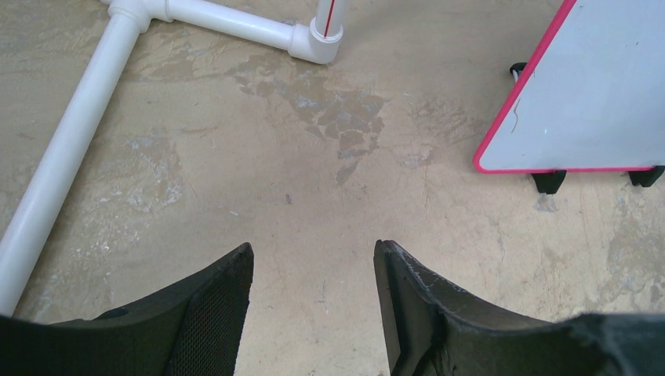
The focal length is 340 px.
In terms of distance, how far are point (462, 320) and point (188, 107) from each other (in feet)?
1.11

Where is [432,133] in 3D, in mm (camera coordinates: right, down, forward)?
(109, -66, 387)

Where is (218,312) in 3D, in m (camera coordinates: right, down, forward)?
(-0.037, 0.037, 0.103)

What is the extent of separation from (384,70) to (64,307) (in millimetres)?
386

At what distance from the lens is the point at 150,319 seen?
6.9 cm

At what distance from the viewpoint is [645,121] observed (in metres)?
0.34

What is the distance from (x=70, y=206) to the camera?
29.2 cm

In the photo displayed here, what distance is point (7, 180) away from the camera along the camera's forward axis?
0.29 meters

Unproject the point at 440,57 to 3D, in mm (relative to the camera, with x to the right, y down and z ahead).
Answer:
(128, -166, 417)

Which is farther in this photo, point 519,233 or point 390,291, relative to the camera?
point 519,233

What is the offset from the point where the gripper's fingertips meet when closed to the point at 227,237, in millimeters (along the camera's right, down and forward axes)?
(-95, 19, 164)

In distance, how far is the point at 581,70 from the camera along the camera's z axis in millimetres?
278

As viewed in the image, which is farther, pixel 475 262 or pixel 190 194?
pixel 475 262

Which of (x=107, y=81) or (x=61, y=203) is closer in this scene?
(x=61, y=203)

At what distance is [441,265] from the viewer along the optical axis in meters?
0.35

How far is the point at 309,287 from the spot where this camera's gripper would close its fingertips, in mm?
182

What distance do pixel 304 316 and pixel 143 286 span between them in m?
0.14

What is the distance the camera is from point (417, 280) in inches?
3.93

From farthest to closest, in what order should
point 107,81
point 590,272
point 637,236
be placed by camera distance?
point 637,236, point 590,272, point 107,81

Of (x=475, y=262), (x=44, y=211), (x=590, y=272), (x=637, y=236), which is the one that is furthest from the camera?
(x=637, y=236)

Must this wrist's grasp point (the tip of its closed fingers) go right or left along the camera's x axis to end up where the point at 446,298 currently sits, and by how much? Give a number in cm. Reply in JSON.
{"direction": "right", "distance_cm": 3.6}

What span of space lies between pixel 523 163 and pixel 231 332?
1.143ft

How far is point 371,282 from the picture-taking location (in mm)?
330

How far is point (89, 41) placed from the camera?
0.33 meters

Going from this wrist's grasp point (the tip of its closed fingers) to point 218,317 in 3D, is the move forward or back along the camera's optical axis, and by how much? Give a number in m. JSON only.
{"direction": "back", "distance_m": 0.045}

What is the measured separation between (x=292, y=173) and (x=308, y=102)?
3.27 inches

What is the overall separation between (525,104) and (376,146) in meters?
0.15
